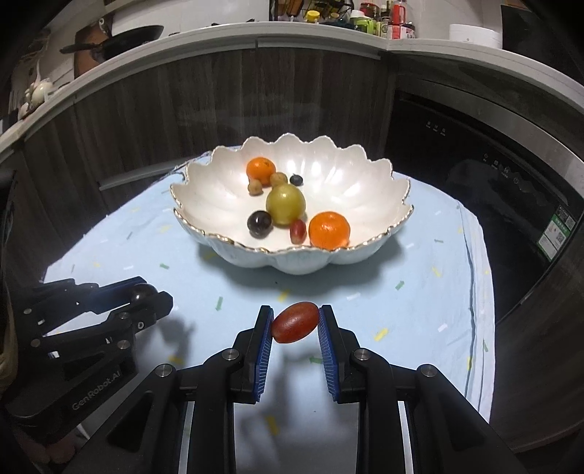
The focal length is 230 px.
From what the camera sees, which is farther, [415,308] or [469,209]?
[469,209]

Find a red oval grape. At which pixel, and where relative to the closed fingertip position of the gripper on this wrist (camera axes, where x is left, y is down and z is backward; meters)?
[295,322], offset (0.001, -0.001, 0.016)

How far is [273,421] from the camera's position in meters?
0.128

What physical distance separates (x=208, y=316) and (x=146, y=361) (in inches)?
2.92

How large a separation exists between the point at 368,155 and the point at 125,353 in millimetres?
781

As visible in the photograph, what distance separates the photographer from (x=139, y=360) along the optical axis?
14.8 cm

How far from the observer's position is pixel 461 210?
0.300m

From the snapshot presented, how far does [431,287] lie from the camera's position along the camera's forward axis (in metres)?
0.211

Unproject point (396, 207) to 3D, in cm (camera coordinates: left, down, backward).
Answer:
(-11.4, -5.2, -23.2)

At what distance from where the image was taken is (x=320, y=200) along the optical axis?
31.6 centimetres

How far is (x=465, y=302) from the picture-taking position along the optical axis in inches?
7.57

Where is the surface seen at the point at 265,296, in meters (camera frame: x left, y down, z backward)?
(0.027, 0.040, -0.208)

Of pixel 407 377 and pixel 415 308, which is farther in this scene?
pixel 415 308

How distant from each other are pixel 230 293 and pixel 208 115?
0.536 metres

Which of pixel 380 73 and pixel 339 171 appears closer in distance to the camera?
pixel 339 171

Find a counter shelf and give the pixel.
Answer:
(328,32)

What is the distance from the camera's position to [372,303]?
0.201 m

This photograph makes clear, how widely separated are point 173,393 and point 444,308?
0.235 metres

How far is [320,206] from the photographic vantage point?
1.004ft
